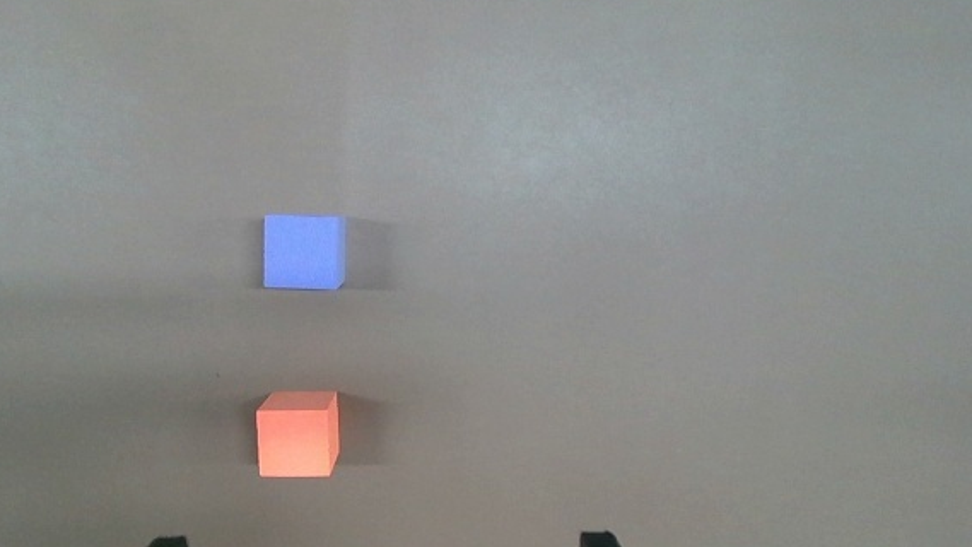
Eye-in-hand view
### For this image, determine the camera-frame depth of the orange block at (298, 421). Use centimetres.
Maybe 56.9 centimetres.

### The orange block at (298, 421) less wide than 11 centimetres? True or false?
True

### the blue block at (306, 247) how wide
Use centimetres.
It's about 6.4 centimetres across.

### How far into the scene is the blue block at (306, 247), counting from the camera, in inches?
Around 21.4 inches.

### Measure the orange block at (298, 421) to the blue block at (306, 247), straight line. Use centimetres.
Just about 15.1 centimetres.

